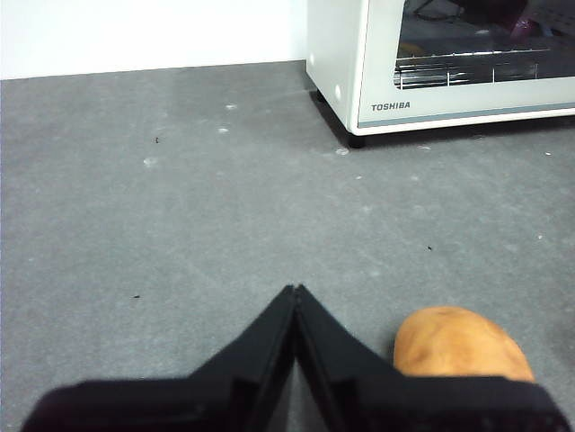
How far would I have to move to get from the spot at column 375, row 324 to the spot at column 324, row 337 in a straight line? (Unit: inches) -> About 7.0 inches.
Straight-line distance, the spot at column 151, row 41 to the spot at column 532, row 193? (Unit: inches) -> About 23.5 inches.
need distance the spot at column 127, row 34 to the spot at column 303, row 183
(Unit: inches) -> About 17.9 inches.
